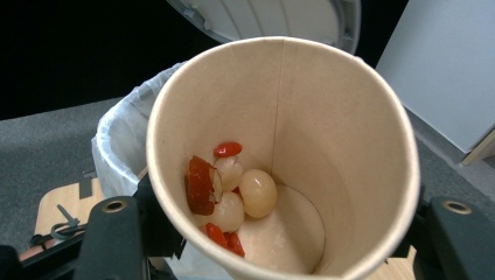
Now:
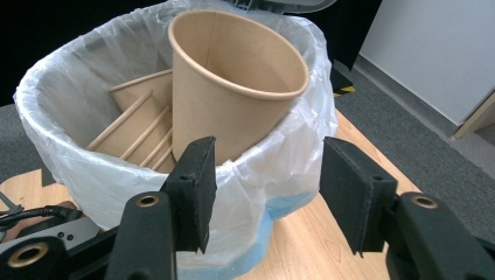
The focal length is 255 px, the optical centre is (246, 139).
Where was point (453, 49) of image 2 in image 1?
[460, 79]
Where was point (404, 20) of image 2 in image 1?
[412, 49]
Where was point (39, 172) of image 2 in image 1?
[76, 185]
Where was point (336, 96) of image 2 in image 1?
hidden
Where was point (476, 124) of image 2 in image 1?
[484, 152]
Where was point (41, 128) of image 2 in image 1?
[118, 169]
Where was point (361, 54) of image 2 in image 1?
hidden
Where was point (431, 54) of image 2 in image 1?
[438, 82]
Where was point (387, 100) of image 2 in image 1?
hidden
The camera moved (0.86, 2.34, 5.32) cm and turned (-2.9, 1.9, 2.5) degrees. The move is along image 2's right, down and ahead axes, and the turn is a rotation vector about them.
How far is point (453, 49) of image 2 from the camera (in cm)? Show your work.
Match in image 1: (460, 79)
Lens distortion: small
Corrected for the turn = (460, 79) rotated by (2.9, -1.9, -2.5) degrees = (446, 58)
Parallax in y = 58 - 49 = 9 px, too small to triangulate
Depth ~ 118.9 cm
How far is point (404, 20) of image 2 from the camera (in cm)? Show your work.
Match in image 1: (412, 49)
Lens distortion: small
Corrected for the turn = (412, 49) rotated by (2.9, -1.9, -2.5) degrees = (399, 29)
Parallax in y = 29 - 20 = 9 px, too small to triangulate
Depth ~ 133.6 cm
